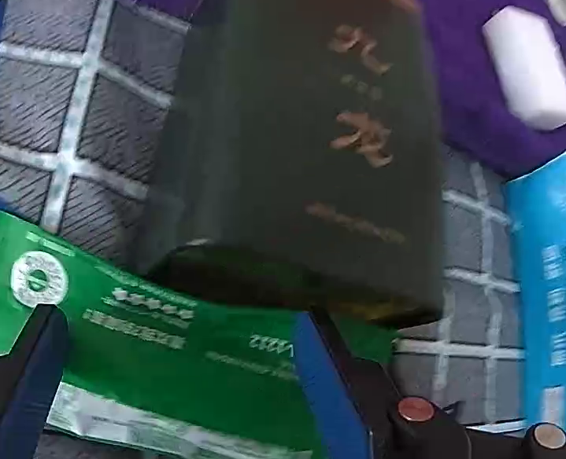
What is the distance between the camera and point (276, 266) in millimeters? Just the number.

102

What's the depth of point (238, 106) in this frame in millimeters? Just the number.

109

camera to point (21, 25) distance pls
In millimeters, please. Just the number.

141

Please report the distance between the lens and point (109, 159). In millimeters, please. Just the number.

145

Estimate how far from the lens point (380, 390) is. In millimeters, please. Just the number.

88

